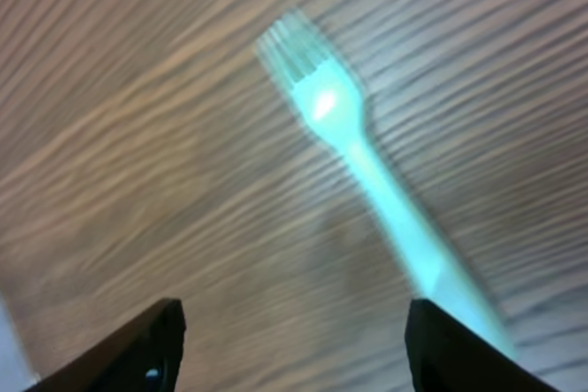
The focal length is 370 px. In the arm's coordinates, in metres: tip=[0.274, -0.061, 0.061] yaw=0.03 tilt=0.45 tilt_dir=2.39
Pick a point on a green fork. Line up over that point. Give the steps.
Green fork: pixel (311, 75)
Spot straight below the gripper: (343, 245)
Error right in the image ≈ -0.015 m
Error up in the image ≈ 0.072 m
Image right, in the arm's axes = (cos(yaw), sin(yaw)) = (cos(0.03), sin(0.03)) = (1.000, 0.030)
Image up, in the arm's axes = (-sin(yaw), cos(yaw)) = (-0.030, 1.000)
Move = error right × image right + error up × image up = -0.015 × (1.000, 0.030) + 0.072 × (-0.030, 1.000) = (-0.017, 0.072) m
New position = tip + move = (0.274, -0.061) + (-0.017, 0.072) = (0.257, 0.011) m
Length of the move = √((-0.017)² + 0.072²) = 0.074 m
Lined up already (within 0.02 m)? 0.074 ≥ 0.02, so no
